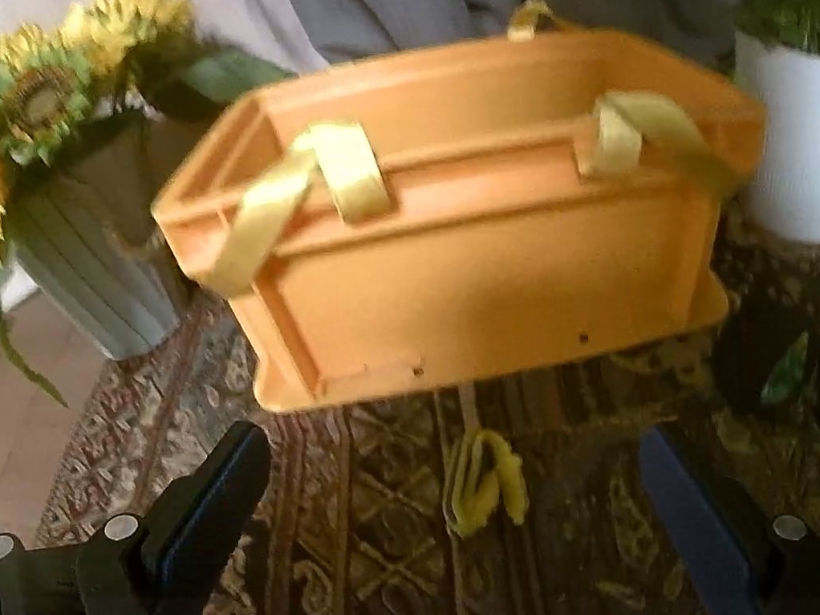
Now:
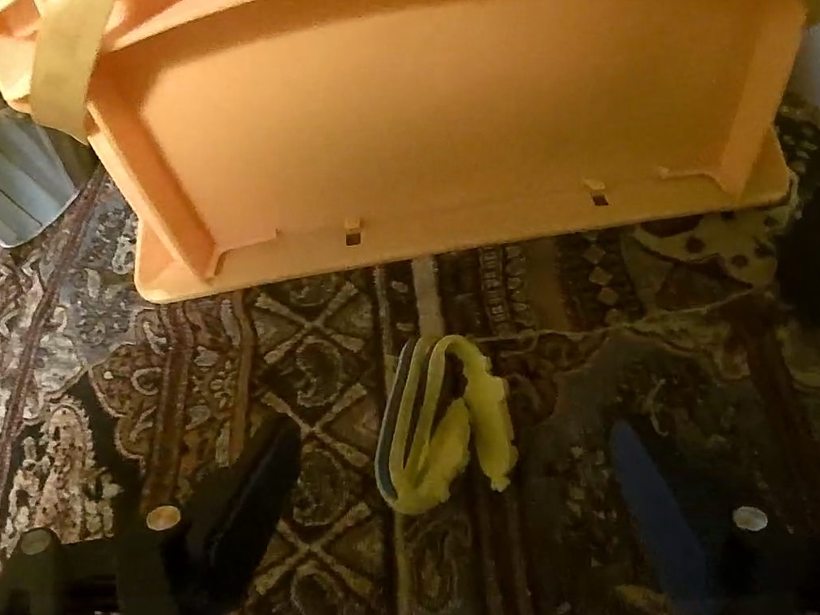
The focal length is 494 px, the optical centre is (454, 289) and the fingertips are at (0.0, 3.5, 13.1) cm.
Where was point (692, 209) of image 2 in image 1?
[650, 337]
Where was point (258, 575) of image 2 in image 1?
[359, 587]
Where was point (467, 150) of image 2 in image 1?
[492, 313]
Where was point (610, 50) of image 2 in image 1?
[580, 246]
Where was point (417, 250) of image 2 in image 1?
[461, 378]
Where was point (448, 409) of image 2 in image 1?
[485, 476]
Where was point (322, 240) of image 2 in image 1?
[396, 372]
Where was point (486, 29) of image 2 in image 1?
[501, 243]
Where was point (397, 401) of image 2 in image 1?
[453, 472]
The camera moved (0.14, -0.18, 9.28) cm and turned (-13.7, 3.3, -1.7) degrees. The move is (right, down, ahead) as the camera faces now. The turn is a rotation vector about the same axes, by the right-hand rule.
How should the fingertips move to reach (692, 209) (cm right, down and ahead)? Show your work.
Match in image 1: (650, 337)
Lens distortion: too large to triangulate
Depth by eye: about 18.0 cm
Right of the camera: about 9.5 cm
Down from the camera: about -3.2 cm
Offset = (right, down, depth) - fingertips = (9.5, -3.2, 18.0) - (0.0, 3.5, 13.1) = (9.5, -6.7, 4.9) cm
Would closing now pinch that exact spot? no
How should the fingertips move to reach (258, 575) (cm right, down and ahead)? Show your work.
Match in image 1: (359, 587)
Lens distortion: large, but it mostly cancels out here
With the camera's turn undone = (359, 587) rotated by (13.7, -3.3, 1.7) degrees = (334, 443)
Parallax in y = 443 - 575 = -132 px
Pixels from centre = 443 - 289 = 154 px
Depth = (focal length * move down - pixels from centre * move ahead) / parallax = (494 * (-0.18) - 154 * 9.28) / (-132) = (-88.92 - 1429.12) / (-132) = -1518.04 / (-132) = 11.5 cm
Right of the camera: about -5.6 cm
Down from the camera: about 8.1 cm
Offset = (right, down, depth) - fingertips = (-5.6, 8.1, 11.5) - (0.0, 3.5, 13.1) = (-5.6, 4.6, -1.6) cm
Would closing now pinch that exact spot? no
